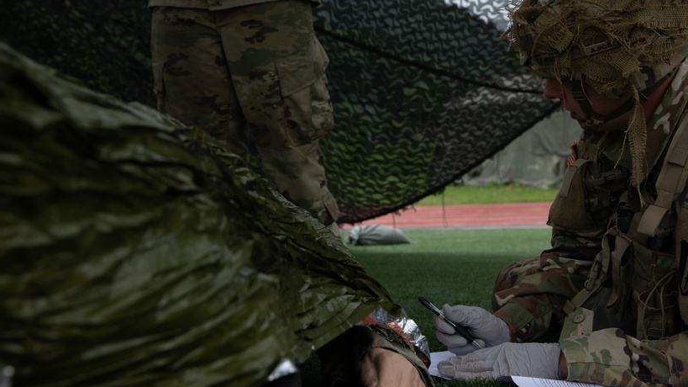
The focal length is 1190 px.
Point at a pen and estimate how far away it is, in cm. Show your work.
Location: (449, 322)
Endpoints: (419, 297), (482, 347)
Apparent span = sqrt((482 - 419)^2 + (347 - 297)^2) = 80 px
Real span ≈ 9.7 cm
Distance = focal length * real span / apparent span = 1190 * 9.7 / 80 = 144.3 cm
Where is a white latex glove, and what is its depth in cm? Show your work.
Location: (506, 363)
Endpoints: (437, 368), (559, 358)
Apparent span = sqrt((559 - 437)^2 + (368 - 358)^2) = 122 px
Real span ≈ 13.7 cm
Distance = focal length * real span / apparent span = 1190 * 13.7 / 122 = 133.6 cm
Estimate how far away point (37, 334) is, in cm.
84.5
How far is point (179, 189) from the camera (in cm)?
91.4
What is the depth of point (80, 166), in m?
0.856
